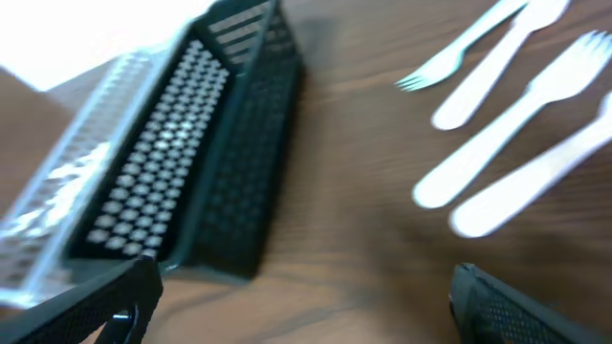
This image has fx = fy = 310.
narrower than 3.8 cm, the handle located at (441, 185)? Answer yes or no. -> Yes
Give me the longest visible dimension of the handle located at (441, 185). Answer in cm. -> 10.8 cm
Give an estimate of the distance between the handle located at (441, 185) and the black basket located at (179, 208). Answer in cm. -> 23.8 cm
